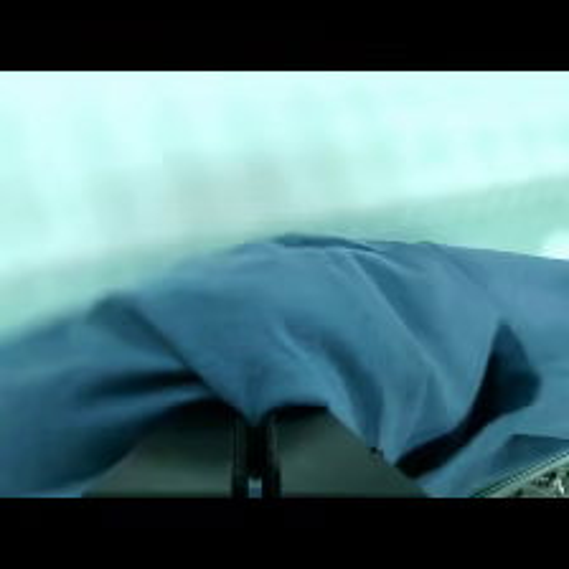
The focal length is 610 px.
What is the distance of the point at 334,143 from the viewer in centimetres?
64.9

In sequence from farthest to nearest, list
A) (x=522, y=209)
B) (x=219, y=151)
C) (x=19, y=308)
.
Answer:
(x=522, y=209) > (x=219, y=151) > (x=19, y=308)

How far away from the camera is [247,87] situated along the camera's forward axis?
61.5 cm

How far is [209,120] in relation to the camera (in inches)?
23.22

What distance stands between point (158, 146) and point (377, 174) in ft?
0.79

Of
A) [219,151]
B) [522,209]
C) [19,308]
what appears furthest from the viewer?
[522,209]

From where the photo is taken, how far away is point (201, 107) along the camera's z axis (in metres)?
0.59

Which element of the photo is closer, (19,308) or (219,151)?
(19,308)

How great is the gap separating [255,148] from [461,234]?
254mm

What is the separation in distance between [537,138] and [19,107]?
2.004 ft

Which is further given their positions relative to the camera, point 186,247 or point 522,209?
point 522,209

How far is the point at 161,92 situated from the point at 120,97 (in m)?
0.04

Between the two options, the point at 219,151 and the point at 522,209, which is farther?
the point at 522,209

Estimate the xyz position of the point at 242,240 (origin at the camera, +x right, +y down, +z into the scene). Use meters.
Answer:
(-0.021, -0.051, 0.574)

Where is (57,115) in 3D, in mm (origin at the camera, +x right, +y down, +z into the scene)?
(-180, -156, 529)

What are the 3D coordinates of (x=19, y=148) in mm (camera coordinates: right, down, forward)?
(-206, -123, 512)

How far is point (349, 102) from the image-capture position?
66.3 cm

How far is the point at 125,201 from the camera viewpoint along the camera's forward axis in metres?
0.54

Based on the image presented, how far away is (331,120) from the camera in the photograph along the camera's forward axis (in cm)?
65.4

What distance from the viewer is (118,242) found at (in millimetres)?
523

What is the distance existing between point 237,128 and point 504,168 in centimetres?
34.5

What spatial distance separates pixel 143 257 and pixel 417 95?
387 millimetres

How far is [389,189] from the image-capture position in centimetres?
66.0
